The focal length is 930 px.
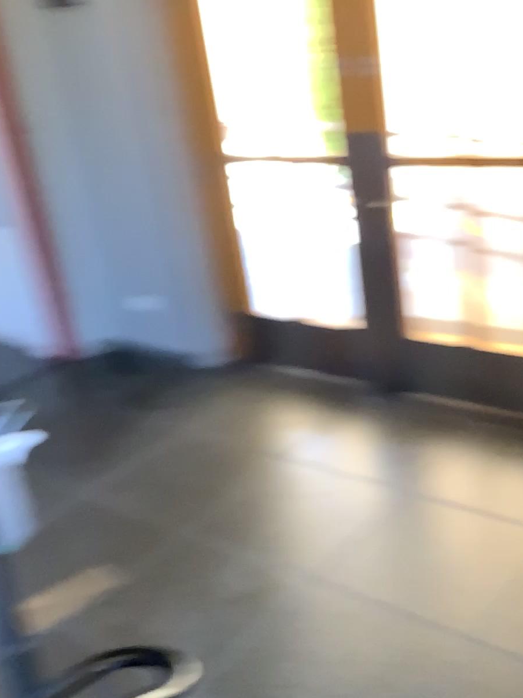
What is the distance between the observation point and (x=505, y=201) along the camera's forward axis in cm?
399

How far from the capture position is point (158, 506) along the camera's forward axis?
4145 millimetres

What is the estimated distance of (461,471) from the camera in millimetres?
4019

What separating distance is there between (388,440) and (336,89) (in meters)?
1.64

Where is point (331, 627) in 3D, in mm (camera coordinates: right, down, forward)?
(246, 973, 3219)

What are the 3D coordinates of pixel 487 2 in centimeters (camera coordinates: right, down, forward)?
(89, -136, 370)

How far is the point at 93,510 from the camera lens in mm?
4188

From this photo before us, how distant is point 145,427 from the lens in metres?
4.94

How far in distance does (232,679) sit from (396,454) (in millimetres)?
1508

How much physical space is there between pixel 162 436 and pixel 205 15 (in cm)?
212

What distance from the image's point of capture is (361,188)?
175 inches

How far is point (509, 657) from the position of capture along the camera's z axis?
2.94 meters

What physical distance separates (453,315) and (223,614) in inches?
72.9

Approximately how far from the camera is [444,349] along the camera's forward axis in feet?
14.8

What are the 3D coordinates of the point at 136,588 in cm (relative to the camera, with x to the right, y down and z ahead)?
(-49, 93, 361)

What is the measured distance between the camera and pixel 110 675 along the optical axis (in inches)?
125
